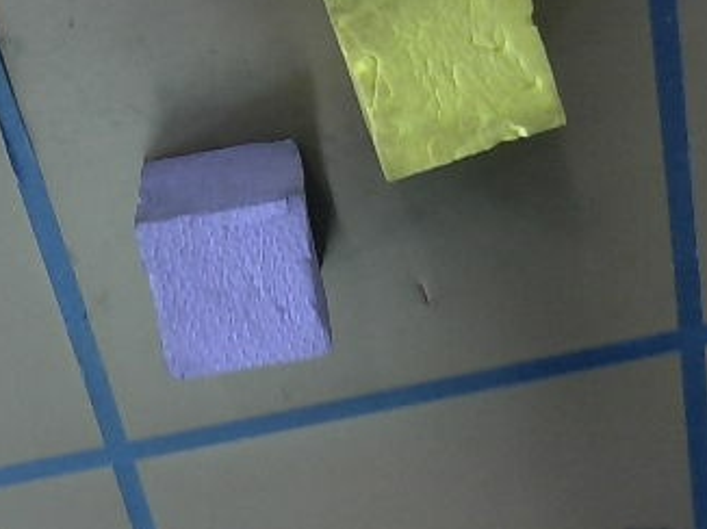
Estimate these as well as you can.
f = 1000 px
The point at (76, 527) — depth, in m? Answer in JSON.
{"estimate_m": 0.438}

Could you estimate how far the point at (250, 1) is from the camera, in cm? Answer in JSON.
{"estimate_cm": 35.2}

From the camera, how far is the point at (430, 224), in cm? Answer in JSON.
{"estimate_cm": 39.6}

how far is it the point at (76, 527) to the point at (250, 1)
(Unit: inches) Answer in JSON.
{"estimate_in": 9.5}

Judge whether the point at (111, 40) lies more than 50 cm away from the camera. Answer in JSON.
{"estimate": false}

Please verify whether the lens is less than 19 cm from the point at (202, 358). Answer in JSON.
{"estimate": false}

